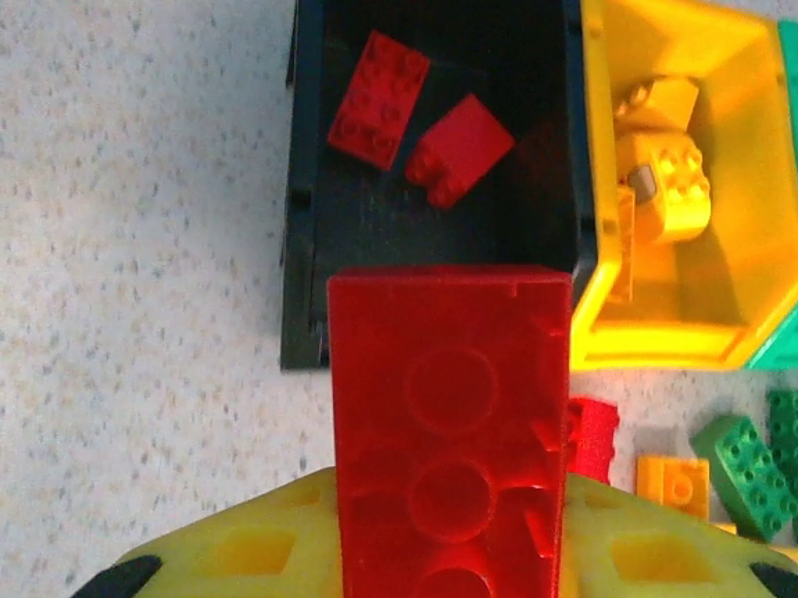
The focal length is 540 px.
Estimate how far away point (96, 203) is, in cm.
23.1
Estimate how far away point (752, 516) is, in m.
0.30
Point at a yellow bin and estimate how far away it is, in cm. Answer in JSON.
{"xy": [714, 292], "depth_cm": 30.0}
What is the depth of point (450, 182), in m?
0.25
